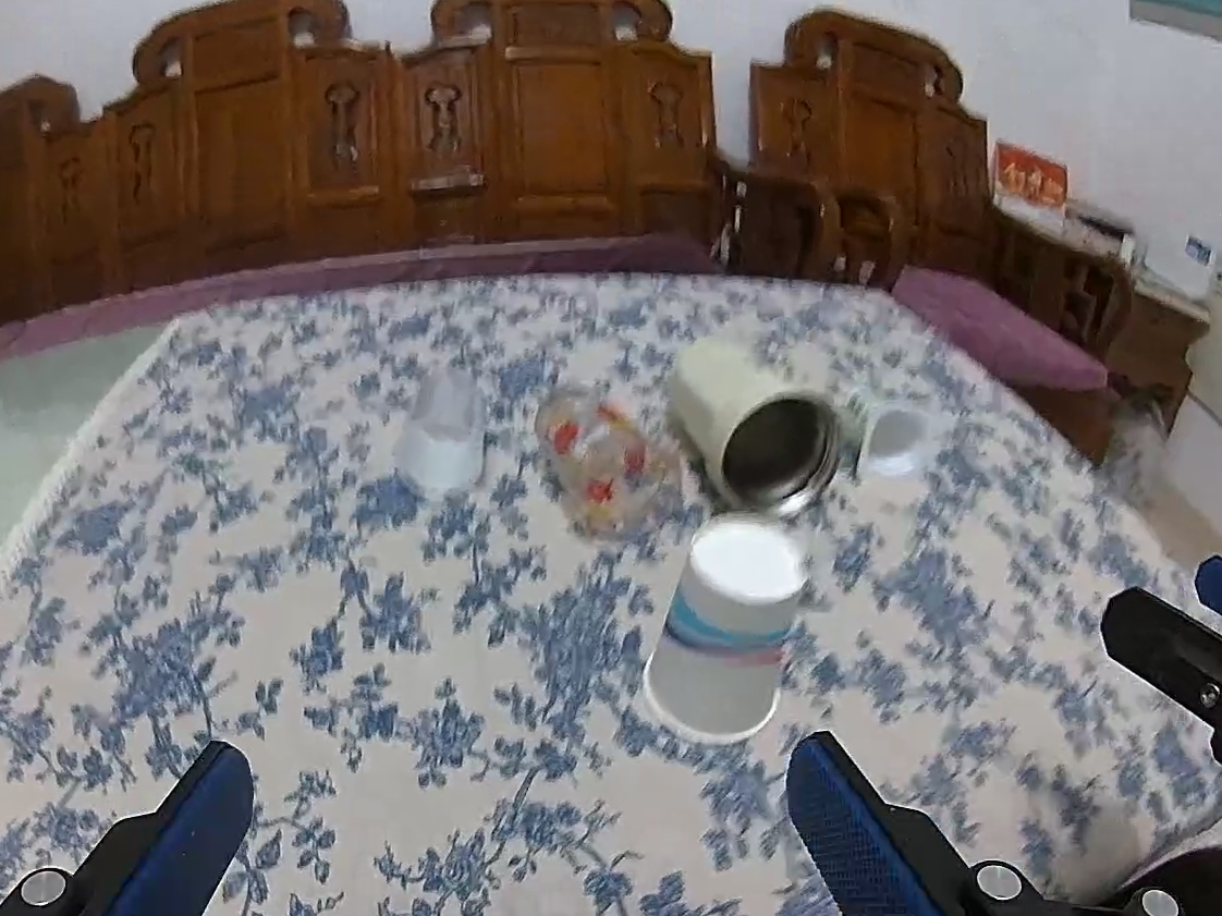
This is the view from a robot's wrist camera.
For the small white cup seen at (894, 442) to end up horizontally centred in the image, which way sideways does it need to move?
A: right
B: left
B
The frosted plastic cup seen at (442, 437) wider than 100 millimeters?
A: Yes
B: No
B
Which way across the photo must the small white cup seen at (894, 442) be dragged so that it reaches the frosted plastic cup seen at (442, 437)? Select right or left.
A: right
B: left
B
